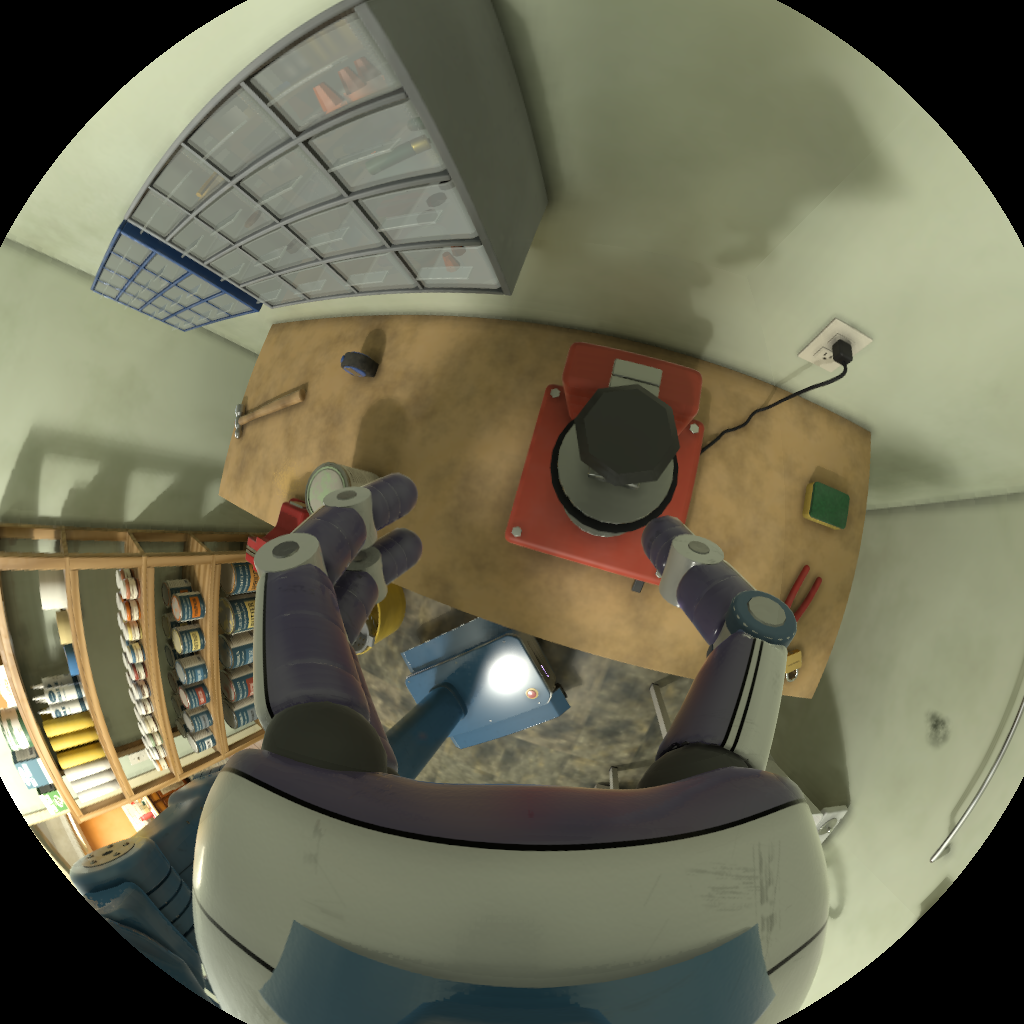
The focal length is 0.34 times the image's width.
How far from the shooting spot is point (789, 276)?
0.827 feet

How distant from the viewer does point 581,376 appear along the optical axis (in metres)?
0.356

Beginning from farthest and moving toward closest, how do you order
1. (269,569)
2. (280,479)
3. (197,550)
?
(197,550) → (280,479) → (269,569)

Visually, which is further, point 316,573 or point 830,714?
point 830,714

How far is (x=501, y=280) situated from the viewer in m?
0.270

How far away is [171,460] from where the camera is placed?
883 mm

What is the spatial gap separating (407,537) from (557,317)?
581mm

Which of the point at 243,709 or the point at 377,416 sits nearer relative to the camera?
the point at 377,416

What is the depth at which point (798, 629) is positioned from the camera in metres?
0.459

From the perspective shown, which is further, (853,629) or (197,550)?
(197,550)

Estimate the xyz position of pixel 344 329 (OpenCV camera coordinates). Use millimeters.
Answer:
(-415, -453, 711)

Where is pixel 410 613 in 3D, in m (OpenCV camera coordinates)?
(-0.496, 0.496, 1.601)

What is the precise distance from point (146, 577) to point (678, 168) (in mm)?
1524

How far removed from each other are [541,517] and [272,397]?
0.808 meters

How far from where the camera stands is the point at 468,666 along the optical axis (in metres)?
1.244

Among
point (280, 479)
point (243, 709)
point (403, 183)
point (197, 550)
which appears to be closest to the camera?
point (403, 183)

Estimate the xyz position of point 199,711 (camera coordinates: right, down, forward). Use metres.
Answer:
(-1.384, 0.883, 0.905)

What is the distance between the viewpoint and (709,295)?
362 millimetres

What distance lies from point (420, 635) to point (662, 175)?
177.0 cm

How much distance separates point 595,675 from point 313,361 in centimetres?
155.8

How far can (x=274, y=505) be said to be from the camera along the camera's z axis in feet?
2.384

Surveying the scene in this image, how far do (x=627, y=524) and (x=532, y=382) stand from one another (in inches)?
15.64

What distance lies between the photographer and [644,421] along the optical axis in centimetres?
18.0
